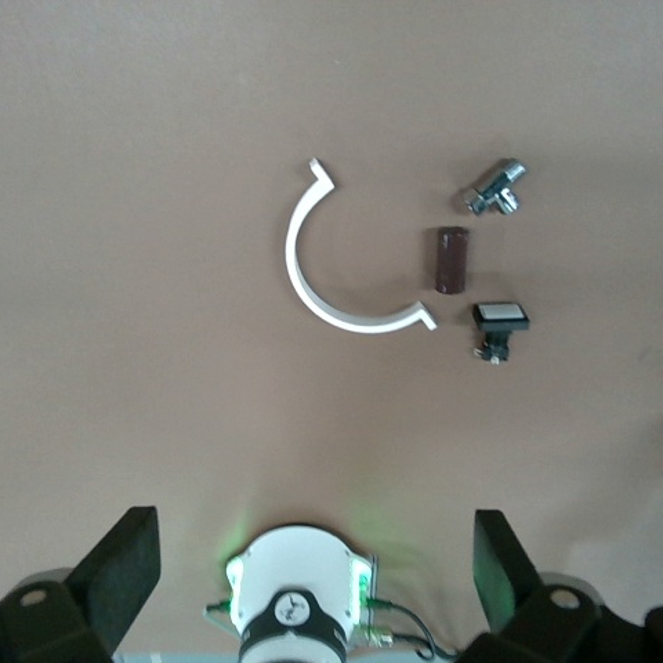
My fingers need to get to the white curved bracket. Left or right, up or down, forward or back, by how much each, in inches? 3.0 inches right, 2.1 inches up and 14.9 inches forward
